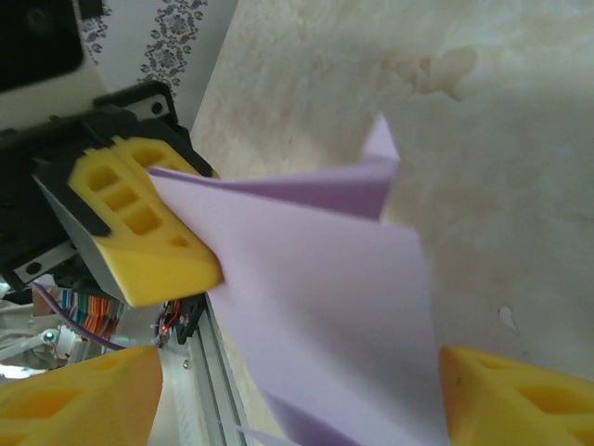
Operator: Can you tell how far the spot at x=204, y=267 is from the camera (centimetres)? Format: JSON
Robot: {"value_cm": 12.1}
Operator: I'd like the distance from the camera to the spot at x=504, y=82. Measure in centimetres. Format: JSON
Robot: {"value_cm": 16.3}
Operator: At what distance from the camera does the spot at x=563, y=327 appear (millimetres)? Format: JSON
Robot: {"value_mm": 124}
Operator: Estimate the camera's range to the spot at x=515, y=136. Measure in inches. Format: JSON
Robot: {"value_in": 6.0}
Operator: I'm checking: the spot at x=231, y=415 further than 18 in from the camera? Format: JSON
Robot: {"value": false}
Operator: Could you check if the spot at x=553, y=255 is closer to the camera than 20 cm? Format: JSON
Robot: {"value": true}
